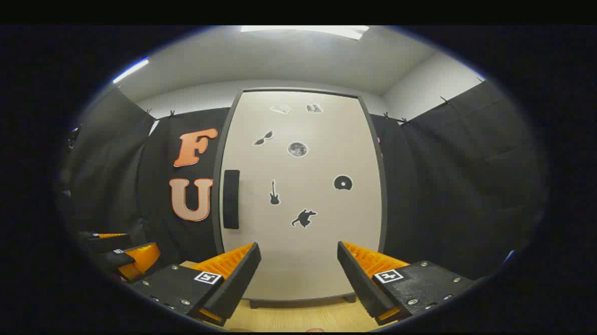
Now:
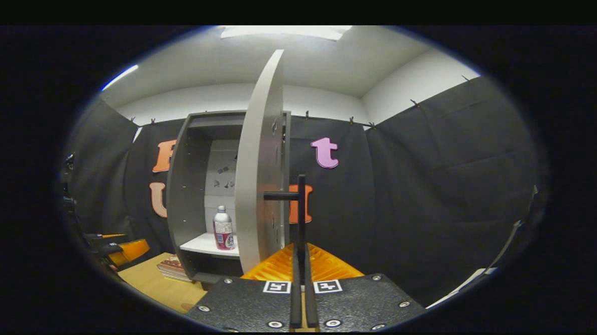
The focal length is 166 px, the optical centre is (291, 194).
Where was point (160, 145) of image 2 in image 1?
[182, 137]
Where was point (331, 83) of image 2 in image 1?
[356, 80]
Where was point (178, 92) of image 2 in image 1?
[197, 87]
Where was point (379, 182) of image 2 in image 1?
[418, 175]
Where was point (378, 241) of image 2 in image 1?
[419, 235]
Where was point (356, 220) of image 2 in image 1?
[400, 214]
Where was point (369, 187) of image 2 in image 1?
[410, 181]
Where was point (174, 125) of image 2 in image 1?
[200, 116]
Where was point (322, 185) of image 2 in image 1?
hidden
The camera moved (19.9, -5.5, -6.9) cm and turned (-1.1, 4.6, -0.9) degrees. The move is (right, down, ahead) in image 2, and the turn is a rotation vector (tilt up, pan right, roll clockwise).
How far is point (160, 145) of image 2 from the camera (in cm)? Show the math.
Same point in image 1: (182, 137)
Lens distortion: too large to triangulate
Estimated depth ≈ 91.2 cm
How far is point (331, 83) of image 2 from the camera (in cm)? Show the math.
Same point in image 1: (356, 80)
Lens distortion: too large to triangulate
Estimated depth ≈ 153.4 cm
